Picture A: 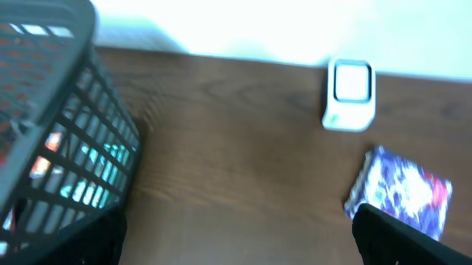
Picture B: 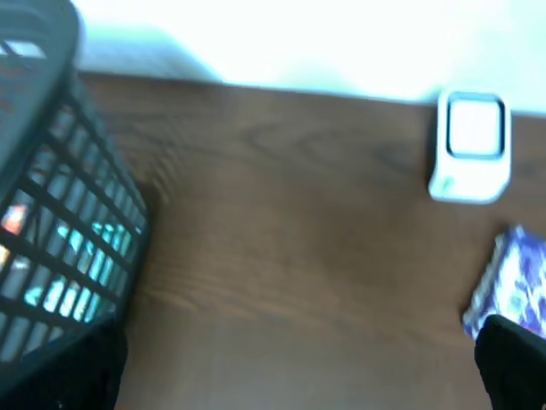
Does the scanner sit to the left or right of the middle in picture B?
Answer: Right
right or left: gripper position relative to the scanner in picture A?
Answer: Left
